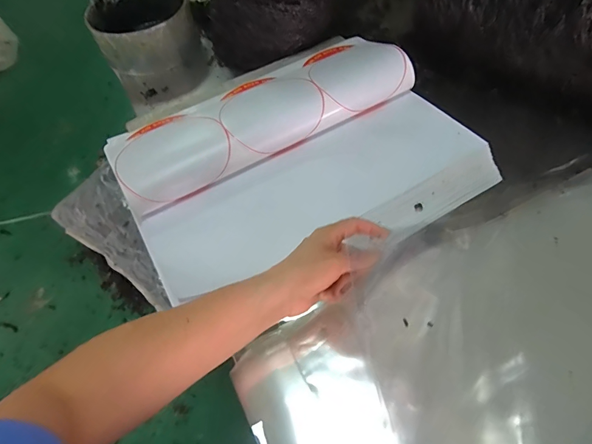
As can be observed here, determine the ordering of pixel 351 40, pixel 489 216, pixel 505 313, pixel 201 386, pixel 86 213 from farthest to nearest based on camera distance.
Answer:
pixel 86 213, pixel 201 386, pixel 351 40, pixel 489 216, pixel 505 313

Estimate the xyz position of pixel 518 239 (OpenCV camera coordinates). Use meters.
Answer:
(0.261, 0.020, 0.443)

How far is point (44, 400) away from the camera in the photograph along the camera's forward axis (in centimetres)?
26.7

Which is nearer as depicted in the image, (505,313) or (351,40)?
(505,313)

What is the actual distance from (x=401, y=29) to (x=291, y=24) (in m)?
0.26

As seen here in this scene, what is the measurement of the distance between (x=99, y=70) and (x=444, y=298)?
1614 mm

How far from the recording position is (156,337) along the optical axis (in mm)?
298

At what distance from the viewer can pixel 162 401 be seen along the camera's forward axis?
0.31 meters

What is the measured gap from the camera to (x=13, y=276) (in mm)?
1209

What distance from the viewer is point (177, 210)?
1.598 ft

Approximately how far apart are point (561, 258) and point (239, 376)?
37.9 cm

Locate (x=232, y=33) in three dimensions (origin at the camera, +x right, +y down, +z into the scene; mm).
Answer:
(-103, -307, 615)

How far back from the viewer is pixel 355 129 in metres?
0.54

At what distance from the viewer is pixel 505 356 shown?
0.38 m

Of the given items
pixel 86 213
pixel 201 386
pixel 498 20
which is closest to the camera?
pixel 498 20

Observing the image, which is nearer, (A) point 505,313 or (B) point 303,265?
(B) point 303,265

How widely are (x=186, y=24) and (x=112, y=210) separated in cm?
61.3

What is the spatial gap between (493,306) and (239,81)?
47.0cm

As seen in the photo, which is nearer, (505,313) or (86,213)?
(505,313)

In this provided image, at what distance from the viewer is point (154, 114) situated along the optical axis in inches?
22.37

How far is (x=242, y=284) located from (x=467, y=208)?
1.036 ft

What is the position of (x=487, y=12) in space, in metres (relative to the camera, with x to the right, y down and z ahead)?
(0.264, -0.289, 0.523)

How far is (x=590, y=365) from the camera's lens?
36.0 cm
